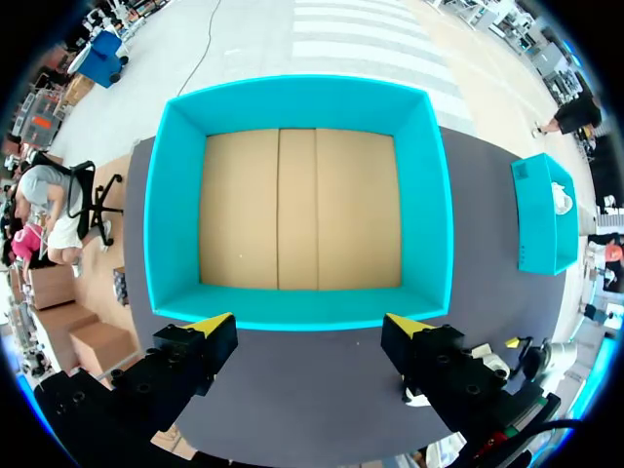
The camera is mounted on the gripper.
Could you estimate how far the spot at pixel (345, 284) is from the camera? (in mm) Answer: 333 mm
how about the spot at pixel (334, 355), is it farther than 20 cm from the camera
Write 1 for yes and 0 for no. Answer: 1
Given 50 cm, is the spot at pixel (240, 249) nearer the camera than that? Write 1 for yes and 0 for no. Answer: 1
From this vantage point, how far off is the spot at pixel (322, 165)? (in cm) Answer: 33.2 cm
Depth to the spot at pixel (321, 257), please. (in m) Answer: 0.333 m
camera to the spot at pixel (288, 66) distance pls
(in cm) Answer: 44.0 cm
